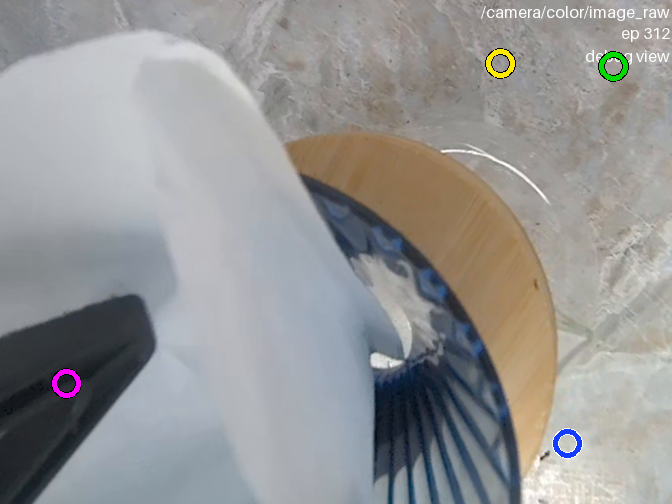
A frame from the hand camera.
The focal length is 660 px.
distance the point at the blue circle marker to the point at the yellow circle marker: 5.9 in
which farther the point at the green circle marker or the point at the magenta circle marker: the point at the green circle marker
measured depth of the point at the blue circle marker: 10.7 in
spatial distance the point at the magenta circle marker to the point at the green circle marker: 8.4 in
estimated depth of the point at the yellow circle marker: 10.0 in
